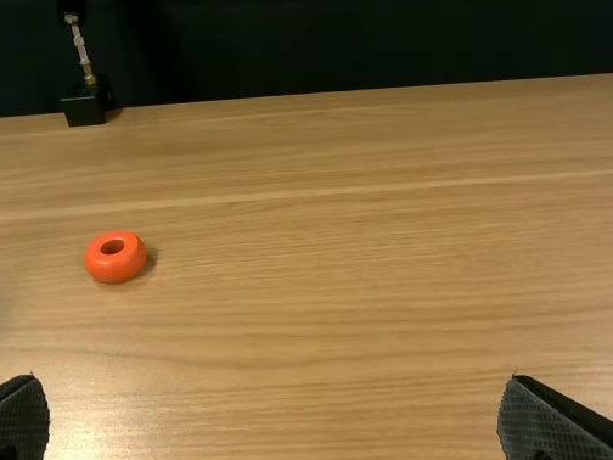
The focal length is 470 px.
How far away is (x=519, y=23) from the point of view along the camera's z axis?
66.0cm

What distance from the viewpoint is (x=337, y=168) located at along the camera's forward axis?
17.74 inches

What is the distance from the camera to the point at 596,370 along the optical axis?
26.8 cm

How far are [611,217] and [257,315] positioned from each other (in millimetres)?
284

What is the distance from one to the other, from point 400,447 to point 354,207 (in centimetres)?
20.7

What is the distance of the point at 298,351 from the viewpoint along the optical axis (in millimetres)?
281

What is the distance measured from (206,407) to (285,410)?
4.3cm

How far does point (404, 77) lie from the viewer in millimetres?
700

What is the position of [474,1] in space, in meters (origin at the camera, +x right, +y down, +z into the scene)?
(0.224, -0.305, 0.644)

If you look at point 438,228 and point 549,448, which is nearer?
point 549,448

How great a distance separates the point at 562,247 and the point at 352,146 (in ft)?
0.70

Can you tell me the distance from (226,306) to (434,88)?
42.8 centimetres

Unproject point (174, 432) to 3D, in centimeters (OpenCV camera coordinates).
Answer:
(-6.8, 10.5, 24.0)

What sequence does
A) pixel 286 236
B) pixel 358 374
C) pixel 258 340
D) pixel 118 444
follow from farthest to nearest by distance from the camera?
pixel 286 236 > pixel 258 340 > pixel 358 374 > pixel 118 444

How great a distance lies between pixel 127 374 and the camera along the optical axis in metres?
0.27

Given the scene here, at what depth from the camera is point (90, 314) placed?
30.7cm

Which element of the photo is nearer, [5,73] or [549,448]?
[549,448]

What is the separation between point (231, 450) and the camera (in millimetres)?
232

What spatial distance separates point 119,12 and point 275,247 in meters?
0.49

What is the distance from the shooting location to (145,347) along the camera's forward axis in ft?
0.93

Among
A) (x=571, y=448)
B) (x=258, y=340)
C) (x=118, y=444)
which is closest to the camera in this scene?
(x=571, y=448)

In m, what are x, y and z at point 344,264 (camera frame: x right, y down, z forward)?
(0.027, 0.025, 0.342)

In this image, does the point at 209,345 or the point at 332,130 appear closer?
the point at 209,345
